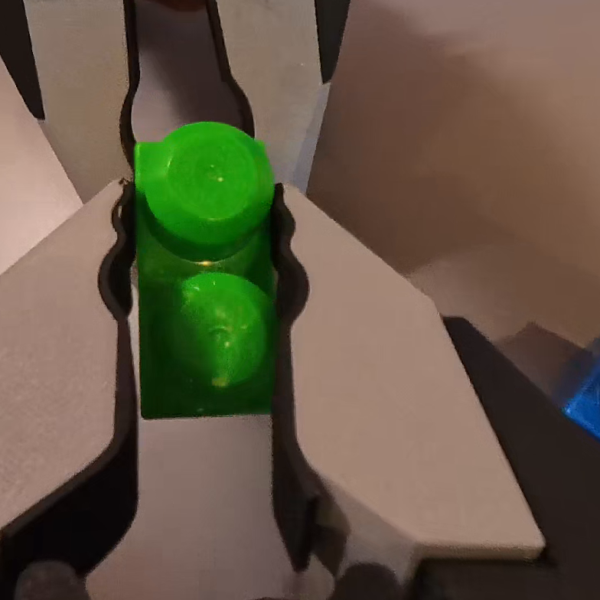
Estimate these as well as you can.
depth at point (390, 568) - 6.9 centimeters
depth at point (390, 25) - 23.9 centimeters
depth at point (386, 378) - 8.7 centimeters
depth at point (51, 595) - 5.7 centimeters
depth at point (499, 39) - 23.4 centimeters
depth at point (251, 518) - 19.0 centimeters
